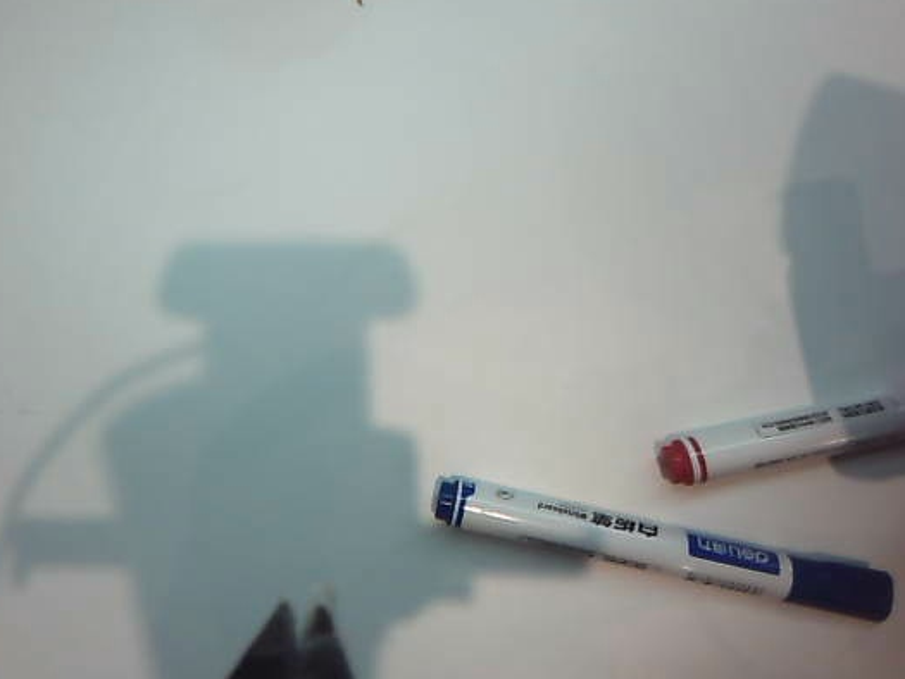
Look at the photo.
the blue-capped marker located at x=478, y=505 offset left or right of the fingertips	Right by 4 cm.
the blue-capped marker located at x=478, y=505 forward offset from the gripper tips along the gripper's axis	13 cm.
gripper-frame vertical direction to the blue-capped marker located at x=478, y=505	Down.
